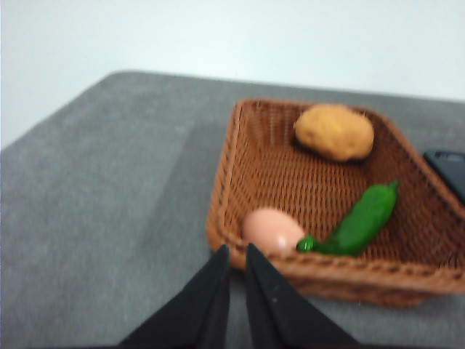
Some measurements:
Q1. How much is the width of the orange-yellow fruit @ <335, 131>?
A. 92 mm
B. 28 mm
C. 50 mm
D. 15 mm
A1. A

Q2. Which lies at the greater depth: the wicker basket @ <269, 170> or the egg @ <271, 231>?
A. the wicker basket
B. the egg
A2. A

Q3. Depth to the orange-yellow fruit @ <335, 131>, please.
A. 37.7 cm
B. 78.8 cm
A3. A

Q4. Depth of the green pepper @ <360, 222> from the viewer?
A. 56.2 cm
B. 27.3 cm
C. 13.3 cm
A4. B

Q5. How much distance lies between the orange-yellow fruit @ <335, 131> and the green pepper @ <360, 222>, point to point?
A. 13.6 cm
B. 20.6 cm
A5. A

